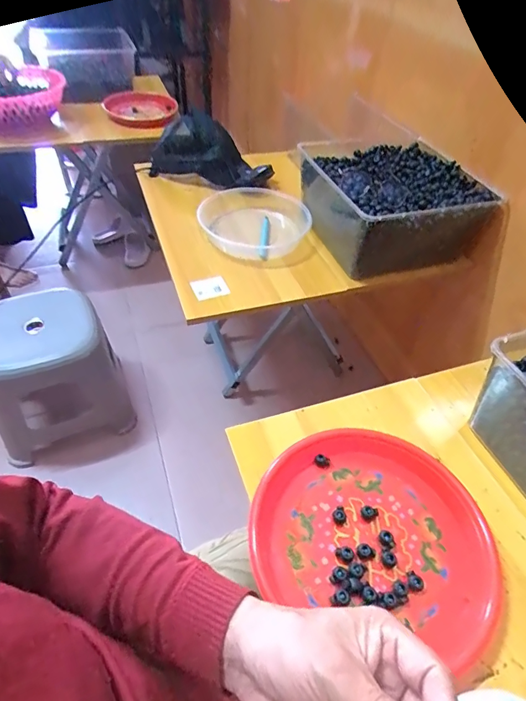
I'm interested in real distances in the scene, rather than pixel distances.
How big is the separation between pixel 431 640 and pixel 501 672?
7.0cm

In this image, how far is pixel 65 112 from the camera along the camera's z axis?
4.106 feet

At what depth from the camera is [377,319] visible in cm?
125.7

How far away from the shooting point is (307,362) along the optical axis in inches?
49.58

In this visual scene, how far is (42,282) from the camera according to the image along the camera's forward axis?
1581mm

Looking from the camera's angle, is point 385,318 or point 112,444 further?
point 385,318

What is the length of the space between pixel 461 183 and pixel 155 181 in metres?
0.685

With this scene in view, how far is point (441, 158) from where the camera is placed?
873mm

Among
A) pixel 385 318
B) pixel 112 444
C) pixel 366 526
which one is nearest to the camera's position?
pixel 366 526

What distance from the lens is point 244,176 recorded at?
39.93 inches

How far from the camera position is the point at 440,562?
0.452 m

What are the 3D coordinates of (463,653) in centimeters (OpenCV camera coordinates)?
(17.9, 27.0, 37.4)

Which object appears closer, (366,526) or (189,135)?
(366,526)

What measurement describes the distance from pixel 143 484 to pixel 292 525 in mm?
748

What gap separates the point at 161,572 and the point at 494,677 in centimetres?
33.1

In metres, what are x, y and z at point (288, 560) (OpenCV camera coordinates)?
(0.027, 0.223, 0.445)

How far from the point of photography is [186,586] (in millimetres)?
293

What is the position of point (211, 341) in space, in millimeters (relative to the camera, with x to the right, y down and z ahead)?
(-163, -29, 1318)

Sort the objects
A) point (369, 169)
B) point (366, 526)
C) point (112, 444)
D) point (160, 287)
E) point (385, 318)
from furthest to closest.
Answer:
point (160, 287), point (385, 318), point (112, 444), point (369, 169), point (366, 526)

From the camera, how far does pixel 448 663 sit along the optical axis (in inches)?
14.59

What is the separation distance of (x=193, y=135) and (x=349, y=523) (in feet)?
3.357

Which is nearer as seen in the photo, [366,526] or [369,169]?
[366,526]

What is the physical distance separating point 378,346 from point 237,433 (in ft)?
2.749
